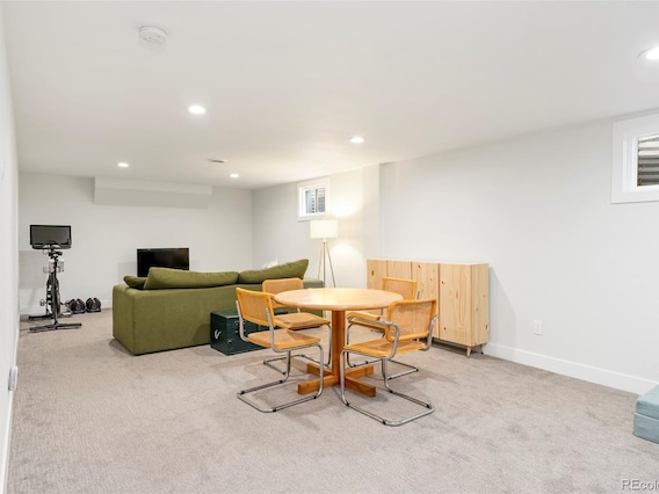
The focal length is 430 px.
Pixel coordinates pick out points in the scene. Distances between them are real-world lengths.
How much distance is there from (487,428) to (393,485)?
0.94m

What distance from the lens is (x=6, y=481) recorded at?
207 cm

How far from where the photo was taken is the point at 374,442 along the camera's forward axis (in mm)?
2544

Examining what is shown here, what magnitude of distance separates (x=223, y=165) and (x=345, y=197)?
6.10 ft

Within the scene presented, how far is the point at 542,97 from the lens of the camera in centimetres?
314

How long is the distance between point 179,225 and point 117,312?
354 cm

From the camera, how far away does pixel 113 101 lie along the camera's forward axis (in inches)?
126

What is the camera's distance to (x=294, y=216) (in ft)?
25.2

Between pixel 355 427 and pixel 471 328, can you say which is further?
pixel 471 328

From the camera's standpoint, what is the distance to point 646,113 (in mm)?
3444

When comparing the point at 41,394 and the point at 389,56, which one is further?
the point at 41,394

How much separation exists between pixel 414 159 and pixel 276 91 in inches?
112

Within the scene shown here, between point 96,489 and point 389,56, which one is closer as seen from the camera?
point 96,489

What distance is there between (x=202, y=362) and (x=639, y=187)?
4130 mm

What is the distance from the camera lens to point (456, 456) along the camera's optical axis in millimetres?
2389

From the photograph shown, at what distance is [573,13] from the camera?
78.0 inches

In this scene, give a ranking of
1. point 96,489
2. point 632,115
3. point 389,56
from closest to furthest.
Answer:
point 96,489 → point 389,56 → point 632,115

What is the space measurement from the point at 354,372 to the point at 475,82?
2.42 meters

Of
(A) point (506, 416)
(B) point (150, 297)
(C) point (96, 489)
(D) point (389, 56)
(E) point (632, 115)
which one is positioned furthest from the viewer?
(B) point (150, 297)

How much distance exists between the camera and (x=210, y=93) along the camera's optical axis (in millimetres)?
3040

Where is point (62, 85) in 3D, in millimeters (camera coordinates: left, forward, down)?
(1810, 2873, -1095)

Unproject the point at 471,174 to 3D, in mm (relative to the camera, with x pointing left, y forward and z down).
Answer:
(-1579, 4772, -807)

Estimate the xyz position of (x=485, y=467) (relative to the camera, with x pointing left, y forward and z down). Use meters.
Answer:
(-0.83, 2.27, 1.17)
